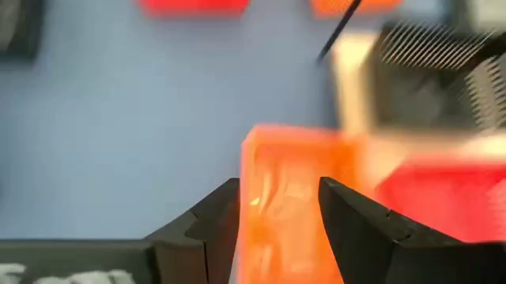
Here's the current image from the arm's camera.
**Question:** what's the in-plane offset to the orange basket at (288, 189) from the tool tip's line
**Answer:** right 2.6 cm and down 8.7 cm

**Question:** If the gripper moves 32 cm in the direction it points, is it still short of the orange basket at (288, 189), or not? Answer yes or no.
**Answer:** no

